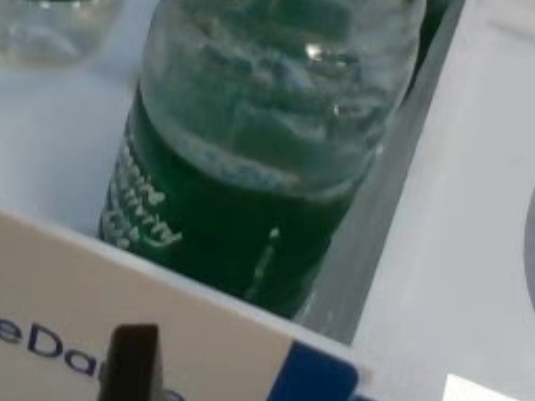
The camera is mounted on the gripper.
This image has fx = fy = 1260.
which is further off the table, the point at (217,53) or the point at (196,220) the point at (217,53)
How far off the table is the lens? 30 centimetres
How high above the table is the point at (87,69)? 0 centimetres
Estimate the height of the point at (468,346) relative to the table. 7 centimetres
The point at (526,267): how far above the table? 7 centimetres
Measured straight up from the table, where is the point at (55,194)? 0 centimetres
